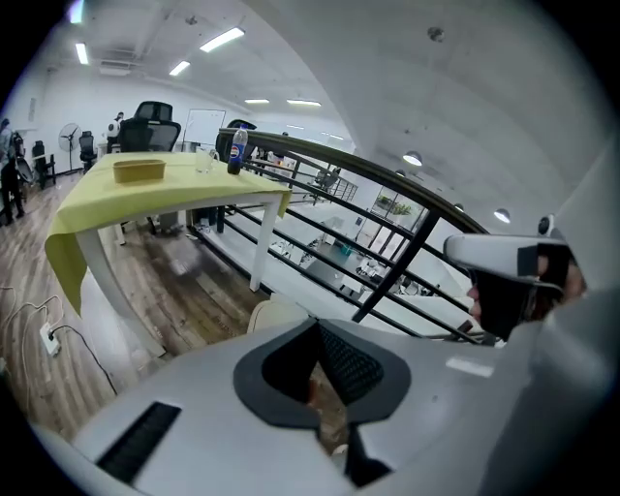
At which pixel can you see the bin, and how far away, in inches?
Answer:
273,313, 19.9 inches
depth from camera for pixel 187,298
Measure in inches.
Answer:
That's 29.4 inches.
